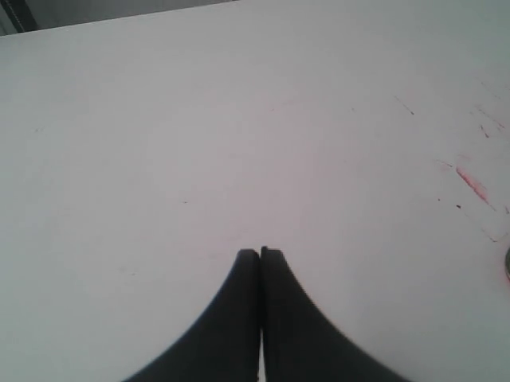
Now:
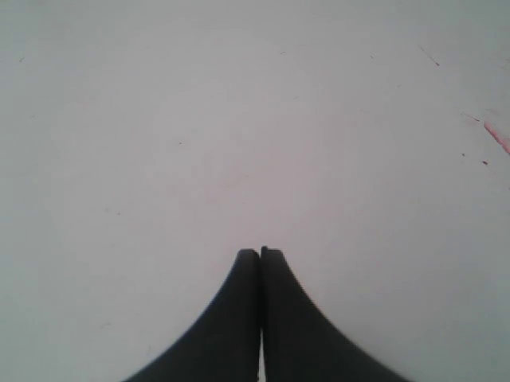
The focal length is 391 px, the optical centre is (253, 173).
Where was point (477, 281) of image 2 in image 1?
[455, 318]
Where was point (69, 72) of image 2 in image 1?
[82, 139]
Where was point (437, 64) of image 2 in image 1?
[413, 114]
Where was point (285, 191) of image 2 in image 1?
[282, 242]
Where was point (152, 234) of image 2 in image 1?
[165, 290]
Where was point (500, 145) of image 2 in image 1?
[472, 188]
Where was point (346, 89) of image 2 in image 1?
[331, 141]
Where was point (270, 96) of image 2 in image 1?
[264, 152]
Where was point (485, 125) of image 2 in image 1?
[457, 170]
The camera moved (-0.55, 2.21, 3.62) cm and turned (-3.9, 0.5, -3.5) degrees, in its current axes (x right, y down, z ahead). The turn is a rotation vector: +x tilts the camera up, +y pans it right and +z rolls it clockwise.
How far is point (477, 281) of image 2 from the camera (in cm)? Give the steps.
Match in image 1: (455, 318)
Lens distortion: small
Without the rotation = (455, 318) rotated by (3.9, -0.5, 3.5) degrees = (438, 299)
Disparity in x = 438 − 477 = -39 px
Pixels from centre = 438 − 253 = 185 px
Depth = (focal length × move right − pixels from centre × move ahead) ÷ disparity = (391 × (-0.55) − 185 × 3.62) ÷ (-39) = (-215.05 − 669.7) ÷ (-39) = -884.75 ÷ (-39) = 22.7 cm
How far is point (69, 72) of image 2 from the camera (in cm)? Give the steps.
Match in image 1: (82, 139)
Lens distortion: small
Without the rotation = (82, 139) rotated by (3.9, -0.5, 3.5) degrees = (80, 101)
Disparity in y = 101 − 72 = 29 px
Pixels from centre = 101 − 173 = -72 px
Depth = (focal length × move down − pixels from centre × move ahead) ÷ disparity = (391 × 2.21 − (-72) × 3.62) ÷ 29 = (864.11 − (-260.64)) ÷ 29 = 1124.75 ÷ 29 = 38.8 cm
